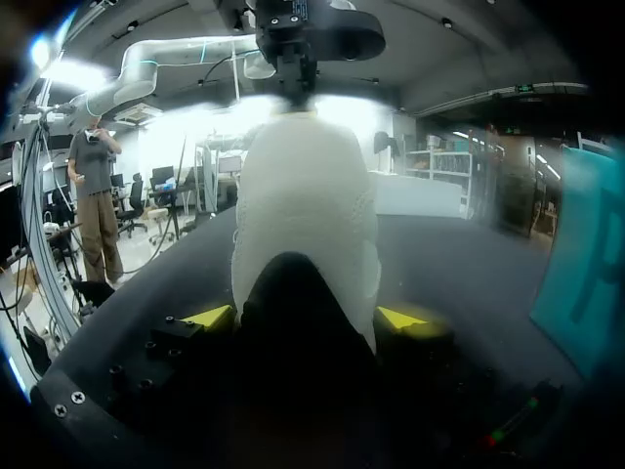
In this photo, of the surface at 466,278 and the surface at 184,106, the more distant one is the surface at 184,106.
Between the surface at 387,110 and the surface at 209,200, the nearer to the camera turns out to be the surface at 209,200.
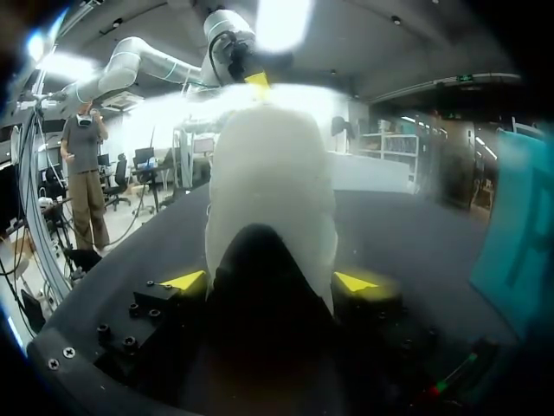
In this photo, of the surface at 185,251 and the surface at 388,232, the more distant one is the surface at 388,232.
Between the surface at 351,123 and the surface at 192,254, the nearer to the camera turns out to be the surface at 192,254.
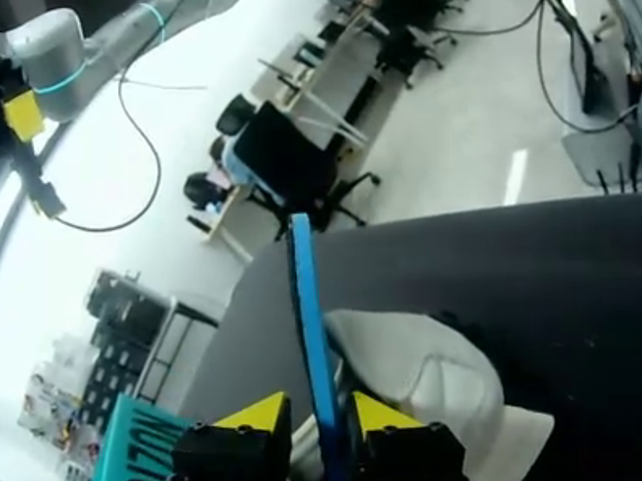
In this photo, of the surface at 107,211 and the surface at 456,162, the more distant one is the surface at 107,211.
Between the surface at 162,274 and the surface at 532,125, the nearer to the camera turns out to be the surface at 532,125.
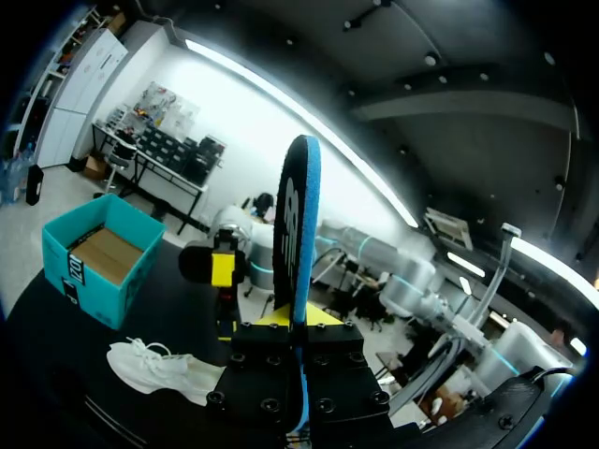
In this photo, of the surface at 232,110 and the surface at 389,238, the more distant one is the surface at 389,238.
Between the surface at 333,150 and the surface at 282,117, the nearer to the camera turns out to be the surface at 282,117.
